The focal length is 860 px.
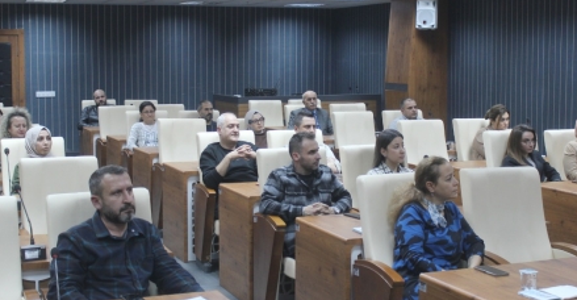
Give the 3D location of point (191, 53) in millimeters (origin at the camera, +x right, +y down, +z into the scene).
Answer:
(-1914, -1901, 16847)

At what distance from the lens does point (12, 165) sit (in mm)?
6765

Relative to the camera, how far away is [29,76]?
614 inches

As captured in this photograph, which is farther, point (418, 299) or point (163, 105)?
point (163, 105)

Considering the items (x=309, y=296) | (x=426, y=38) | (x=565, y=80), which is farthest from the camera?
(x=426, y=38)

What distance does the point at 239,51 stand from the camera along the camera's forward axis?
17198mm

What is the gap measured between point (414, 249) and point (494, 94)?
9.65 meters

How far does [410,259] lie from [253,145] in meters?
3.16

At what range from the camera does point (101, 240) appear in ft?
12.2

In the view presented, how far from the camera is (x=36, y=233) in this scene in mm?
5199

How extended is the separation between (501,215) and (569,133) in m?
3.01

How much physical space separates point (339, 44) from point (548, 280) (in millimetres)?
14493

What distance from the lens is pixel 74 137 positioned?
1600 cm

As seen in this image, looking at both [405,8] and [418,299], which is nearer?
[418,299]

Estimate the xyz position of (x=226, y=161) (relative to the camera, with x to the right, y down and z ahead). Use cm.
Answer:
(-47, 8, 646)

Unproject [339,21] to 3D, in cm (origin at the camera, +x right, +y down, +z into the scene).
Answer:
(106, -265, 1776)

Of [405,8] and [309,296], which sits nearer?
[309,296]

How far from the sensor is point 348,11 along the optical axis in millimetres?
17356

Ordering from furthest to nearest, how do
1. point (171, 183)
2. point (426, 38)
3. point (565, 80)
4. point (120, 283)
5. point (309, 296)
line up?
point (426, 38) → point (565, 80) → point (171, 183) → point (309, 296) → point (120, 283)

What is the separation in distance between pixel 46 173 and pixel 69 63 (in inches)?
435

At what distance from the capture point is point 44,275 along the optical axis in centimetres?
416

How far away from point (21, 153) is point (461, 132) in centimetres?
425

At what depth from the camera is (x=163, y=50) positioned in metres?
16.6
